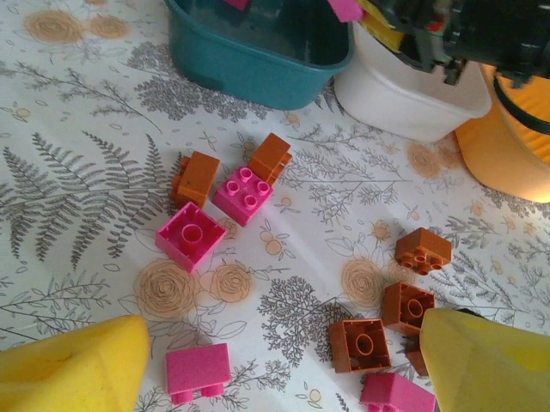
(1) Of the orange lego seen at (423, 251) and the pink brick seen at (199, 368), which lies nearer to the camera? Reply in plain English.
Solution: Of the pink brick seen at (199, 368) and the orange lego seen at (423, 251), the one nearer the lens is the pink brick.
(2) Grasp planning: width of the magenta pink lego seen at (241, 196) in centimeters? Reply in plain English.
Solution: The true width of the magenta pink lego seen at (241, 196) is 3.0 centimetres.
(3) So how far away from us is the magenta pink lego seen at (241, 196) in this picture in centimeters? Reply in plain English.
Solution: The magenta pink lego seen at (241, 196) appears at a camera distance of 23.9 centimetres.
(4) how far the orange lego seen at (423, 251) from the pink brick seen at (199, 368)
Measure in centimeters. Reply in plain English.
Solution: The vector from the orange lego seen at (423, 251) to the pink brick seen at (199, 368) has a length of 18.8 centimetres.
